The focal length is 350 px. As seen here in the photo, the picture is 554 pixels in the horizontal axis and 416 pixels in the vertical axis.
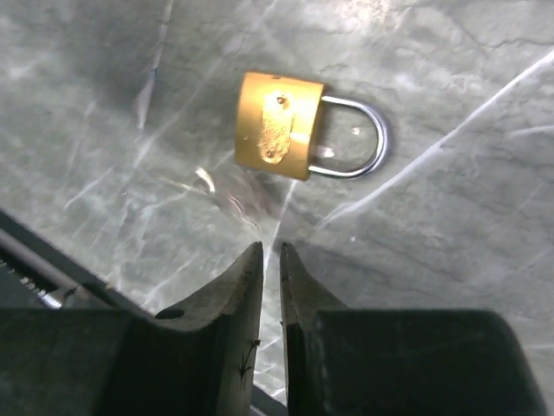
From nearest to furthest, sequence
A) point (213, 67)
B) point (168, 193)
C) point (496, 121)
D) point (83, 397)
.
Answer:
point (83, 397), point (496, 121), point (213, 67), point (168, 193)

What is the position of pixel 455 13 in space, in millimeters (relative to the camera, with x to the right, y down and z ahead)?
(57, -62, 108)

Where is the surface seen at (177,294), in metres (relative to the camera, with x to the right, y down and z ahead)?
(-0.055, 0.048, 0.193)

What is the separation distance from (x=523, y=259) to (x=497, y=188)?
2.9 centimetres

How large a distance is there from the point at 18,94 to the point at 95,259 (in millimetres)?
100

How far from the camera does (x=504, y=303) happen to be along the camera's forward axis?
0.129 m

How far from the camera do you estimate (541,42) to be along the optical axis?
0.102 metres

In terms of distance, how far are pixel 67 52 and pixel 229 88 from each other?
0.091m

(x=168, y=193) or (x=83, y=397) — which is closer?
(x=83, y=397)

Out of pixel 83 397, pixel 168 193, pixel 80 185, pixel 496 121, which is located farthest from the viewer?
pixel 80 185

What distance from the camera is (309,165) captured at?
0.443 ft

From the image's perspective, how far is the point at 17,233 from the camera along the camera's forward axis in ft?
0.779

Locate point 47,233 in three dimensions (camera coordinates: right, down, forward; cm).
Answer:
(-14.5, 1.6, 21.9)

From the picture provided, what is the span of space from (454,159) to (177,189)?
0.122m

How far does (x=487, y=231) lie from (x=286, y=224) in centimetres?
7.8

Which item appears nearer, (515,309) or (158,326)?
(158,326)

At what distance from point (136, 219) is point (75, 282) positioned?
0.096m

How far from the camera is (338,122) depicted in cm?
13.2

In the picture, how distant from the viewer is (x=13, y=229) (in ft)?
0.776

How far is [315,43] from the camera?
0.414 ft

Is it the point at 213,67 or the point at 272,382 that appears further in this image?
the point at 272,382

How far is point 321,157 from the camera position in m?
0.139

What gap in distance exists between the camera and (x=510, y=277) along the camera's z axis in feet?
0.412
